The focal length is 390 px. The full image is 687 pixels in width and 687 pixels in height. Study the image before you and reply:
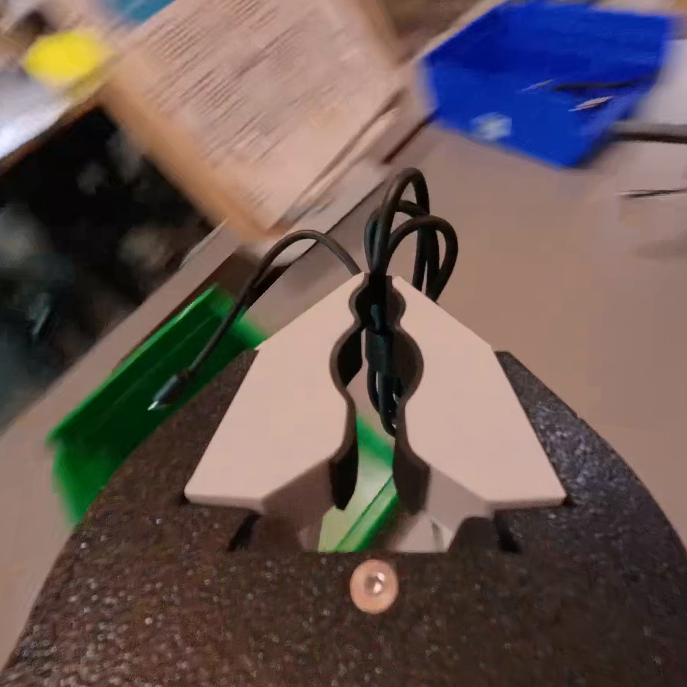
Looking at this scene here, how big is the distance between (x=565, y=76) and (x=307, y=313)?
75.3 cm

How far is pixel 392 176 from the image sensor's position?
612 millimetres

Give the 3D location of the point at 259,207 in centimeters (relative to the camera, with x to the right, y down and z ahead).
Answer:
(-9.6, -16.2, 45.7)

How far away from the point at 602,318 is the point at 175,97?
1.641ft

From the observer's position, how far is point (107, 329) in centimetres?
182.2

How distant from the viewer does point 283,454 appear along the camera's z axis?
7.4 cm

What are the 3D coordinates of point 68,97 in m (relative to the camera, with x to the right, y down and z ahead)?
(-0.914, -0.832, 1.344)

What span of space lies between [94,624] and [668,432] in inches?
16.27

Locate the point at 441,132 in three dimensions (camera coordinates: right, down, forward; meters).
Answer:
(0.170, -0.363, 0.631)

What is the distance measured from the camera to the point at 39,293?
74.27 inches

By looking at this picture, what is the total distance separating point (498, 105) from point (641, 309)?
0.34 metres

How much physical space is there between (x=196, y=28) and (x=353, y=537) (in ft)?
1.69

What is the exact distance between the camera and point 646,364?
0.35 meters

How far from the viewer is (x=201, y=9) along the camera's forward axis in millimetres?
398

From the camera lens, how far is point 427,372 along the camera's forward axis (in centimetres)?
9.0

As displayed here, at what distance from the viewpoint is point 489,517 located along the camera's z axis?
63 millimetres

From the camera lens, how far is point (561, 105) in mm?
434

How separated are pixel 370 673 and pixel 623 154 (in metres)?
0.65
